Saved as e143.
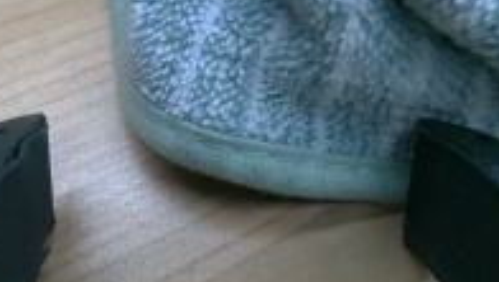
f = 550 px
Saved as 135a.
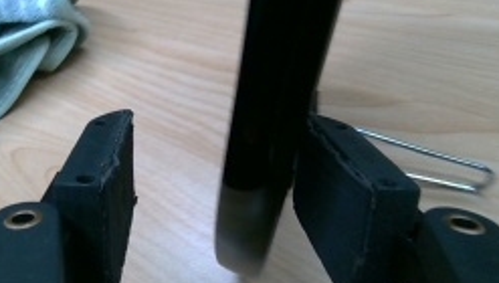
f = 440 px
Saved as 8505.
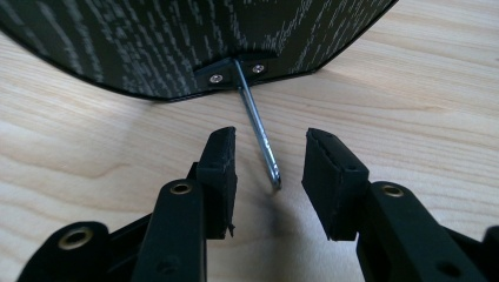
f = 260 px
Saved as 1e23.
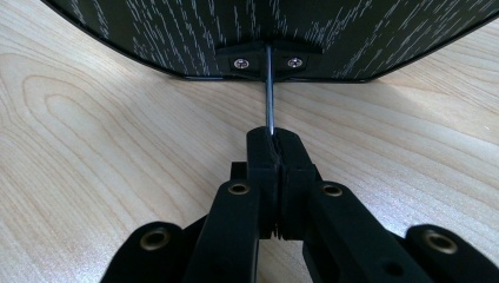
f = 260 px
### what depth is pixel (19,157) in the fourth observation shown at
From the lens, pixel (19,157) in the fourth observation shown is about 0.116 m away.

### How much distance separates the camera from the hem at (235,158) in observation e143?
The hem at (235,158) in observation e143 sits 0.101 m from the camera.

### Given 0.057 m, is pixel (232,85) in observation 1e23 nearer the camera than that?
no

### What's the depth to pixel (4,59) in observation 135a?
Measured from the camera, pixel (4,59) in observation 135a is 0.250 m away.

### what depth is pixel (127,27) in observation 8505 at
The depth of pixel (127,27) in observation 8505 is 0.093 m.

